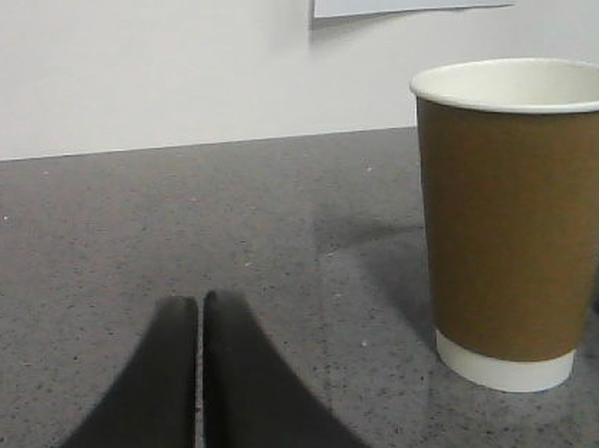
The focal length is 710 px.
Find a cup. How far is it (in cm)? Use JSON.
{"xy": [523, 221], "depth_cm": 28.3}
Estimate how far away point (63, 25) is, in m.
0.668
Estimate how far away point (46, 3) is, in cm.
66.1
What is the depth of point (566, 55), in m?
0.695
